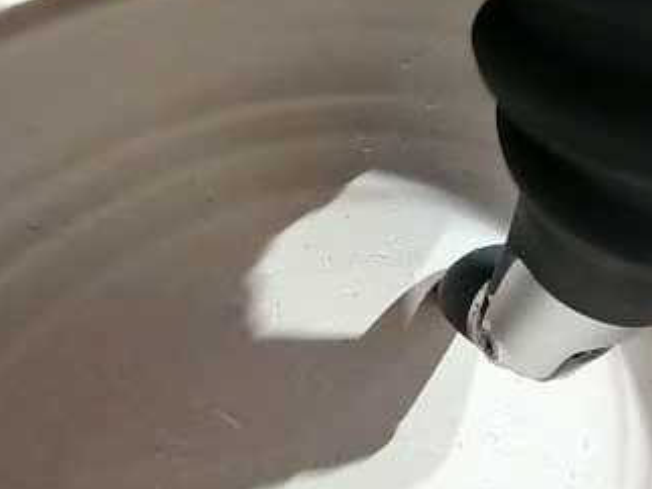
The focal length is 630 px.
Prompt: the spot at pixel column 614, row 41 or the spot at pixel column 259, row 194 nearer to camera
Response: spot at pixel column 614, row 41

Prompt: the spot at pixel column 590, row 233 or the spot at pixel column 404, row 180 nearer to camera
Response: spot at pixel column 590, row 233

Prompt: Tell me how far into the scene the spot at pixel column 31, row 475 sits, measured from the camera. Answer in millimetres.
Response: 115

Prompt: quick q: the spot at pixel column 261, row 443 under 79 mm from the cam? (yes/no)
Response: No.

